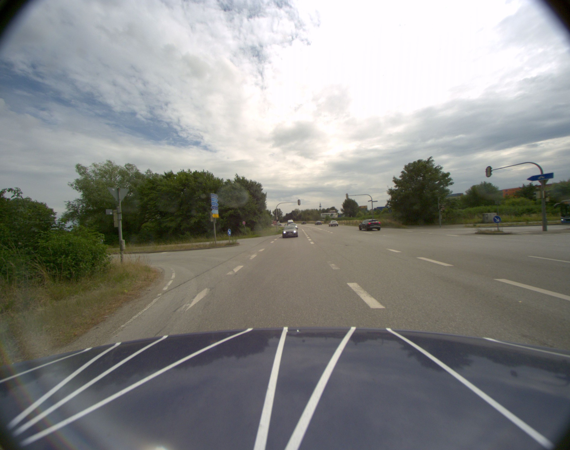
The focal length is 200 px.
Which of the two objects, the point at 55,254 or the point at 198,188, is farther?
the point at 198,188

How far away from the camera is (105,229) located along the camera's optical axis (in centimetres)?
3639

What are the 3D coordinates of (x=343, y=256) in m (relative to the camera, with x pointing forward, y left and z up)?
(9.34, -2.66, -1.35)

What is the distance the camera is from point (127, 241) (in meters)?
32.0

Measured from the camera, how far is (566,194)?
3641 cm

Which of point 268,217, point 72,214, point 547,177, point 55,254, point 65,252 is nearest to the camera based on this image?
point 55,254

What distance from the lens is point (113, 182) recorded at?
3162 centimetres

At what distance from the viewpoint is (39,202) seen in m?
54.9

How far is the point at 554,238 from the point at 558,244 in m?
3.39

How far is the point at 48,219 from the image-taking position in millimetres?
6863

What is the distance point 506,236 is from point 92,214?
48.6 meters

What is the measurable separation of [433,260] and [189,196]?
101ft

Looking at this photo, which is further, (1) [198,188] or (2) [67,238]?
(1) [198,188]

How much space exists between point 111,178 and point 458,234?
47.0 m

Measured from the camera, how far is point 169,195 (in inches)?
1277

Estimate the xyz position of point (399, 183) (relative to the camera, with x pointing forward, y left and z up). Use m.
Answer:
(34.18, -19.35, 7.53)

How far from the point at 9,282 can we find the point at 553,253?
57.7 feet

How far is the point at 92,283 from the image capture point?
599cm

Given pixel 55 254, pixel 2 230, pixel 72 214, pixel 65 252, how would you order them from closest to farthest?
pixel 55 254 < pixel 65 252 < pixel 2 230 < pixel 72 214

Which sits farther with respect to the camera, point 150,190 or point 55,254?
point 150,190

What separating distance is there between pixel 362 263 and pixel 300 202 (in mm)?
29281

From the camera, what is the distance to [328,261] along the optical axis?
321 inches

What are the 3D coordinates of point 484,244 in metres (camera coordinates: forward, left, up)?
(10.91, -10.81, -0.93)
